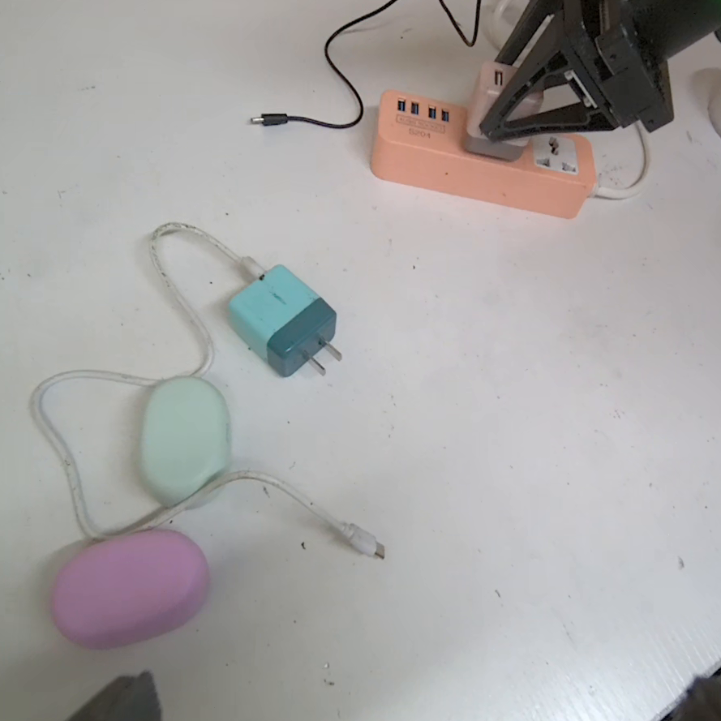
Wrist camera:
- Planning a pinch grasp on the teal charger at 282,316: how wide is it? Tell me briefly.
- About 49 mm.
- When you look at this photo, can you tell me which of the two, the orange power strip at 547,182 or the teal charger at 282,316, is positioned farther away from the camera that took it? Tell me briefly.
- the orange power strip
